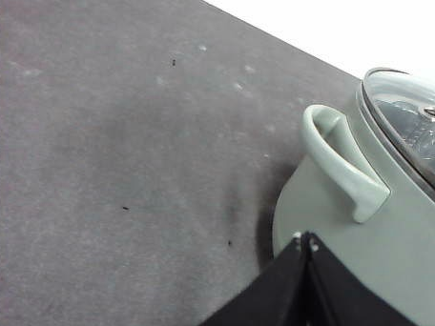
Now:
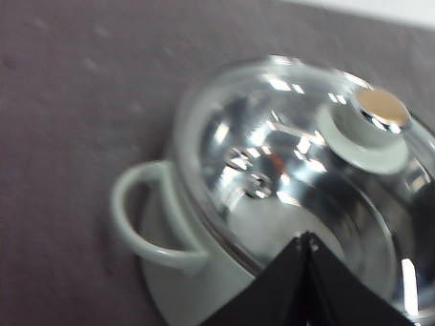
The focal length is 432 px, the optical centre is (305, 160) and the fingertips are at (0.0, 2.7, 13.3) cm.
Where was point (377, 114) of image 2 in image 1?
out of view
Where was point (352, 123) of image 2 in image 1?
out of view
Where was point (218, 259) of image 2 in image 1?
[405, 195]
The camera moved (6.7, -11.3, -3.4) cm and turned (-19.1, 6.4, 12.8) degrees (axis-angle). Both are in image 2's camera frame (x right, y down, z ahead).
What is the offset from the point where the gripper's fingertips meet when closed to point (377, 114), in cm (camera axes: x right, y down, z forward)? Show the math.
Same point in image 1: out of view, so can't triangulate
Depth by eye: about 27.2 cm
Right of the camera = (x - centre x) * depth / focal length = (377 - 305) * 27.2 / 432 = 4.5 cm
Down from the camera = (y - centre y) * depth / focal length = (114 - 160) * 27.2 / 432 = -2.9 cm
From the fingertips = (right, down, depth) - fingertips = (4.5, -2.9, 27.2) - (0.0, 2.7, 13.3) = (4.5, -5.6, 13.9) cm
Would closing now pinch that exact spot? no
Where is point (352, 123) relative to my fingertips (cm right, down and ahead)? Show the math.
Same point in image 1: out of view, so can't triangulate
Depth by eye: about 27.7 cm
Right of the camera = (x - centre x) * depth / focal length = (352 - 305) * 27.7 / 432 = 3.0 cm
Down from the camera = (y - centre y) * depth / focal length = (123 - 160) * 27.7 / 432 = -2.4 cm
From the fingertips = (right, down, depth) - fingertips = (3.0, -2.4, 27.7) - (0.0, 2.7, 13.3) = (3.0, -5.1, 14.4) cm
Would closing now pinch that exact spot? no
